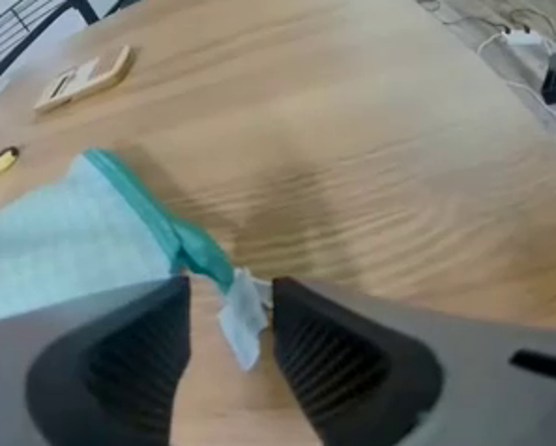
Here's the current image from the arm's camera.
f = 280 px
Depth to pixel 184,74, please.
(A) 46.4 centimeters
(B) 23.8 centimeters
B
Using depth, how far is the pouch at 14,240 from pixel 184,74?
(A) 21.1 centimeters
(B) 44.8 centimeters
A
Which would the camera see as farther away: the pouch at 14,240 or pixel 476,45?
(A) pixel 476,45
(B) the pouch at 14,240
A
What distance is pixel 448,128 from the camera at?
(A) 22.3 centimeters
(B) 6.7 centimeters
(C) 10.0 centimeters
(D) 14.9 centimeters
D
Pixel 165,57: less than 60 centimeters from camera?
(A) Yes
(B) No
A
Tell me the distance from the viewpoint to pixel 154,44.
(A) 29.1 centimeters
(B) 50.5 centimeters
A
